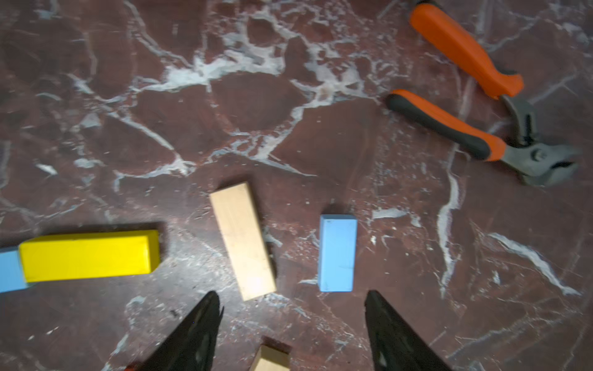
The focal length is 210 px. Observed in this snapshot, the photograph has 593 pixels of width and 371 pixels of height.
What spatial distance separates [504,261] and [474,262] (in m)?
0.033

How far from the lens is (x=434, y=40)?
17.1 cm

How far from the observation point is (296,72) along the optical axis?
6.80 inches

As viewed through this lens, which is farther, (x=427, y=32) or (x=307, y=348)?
(x=307, y=348)

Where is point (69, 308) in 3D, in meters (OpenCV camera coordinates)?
(-0.191, 0.101, 0.178)

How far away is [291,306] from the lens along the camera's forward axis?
195 millimetres

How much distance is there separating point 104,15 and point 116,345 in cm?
25.4

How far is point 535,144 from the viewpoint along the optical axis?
18.4 centimetres

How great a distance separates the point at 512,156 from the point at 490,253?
0.090m

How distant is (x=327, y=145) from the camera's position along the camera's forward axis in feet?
0.596

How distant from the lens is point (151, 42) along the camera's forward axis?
0.161 meters

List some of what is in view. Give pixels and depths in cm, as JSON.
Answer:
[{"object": "light-blue block", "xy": [337, 252], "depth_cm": 17.8}]

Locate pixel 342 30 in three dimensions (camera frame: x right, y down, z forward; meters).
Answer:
(0.042, -0.117, 0.172)

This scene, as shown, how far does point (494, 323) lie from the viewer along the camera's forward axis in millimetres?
217

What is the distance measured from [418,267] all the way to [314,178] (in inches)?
5.20

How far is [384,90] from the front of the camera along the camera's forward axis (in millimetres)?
181

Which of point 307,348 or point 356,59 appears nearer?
point 356,59
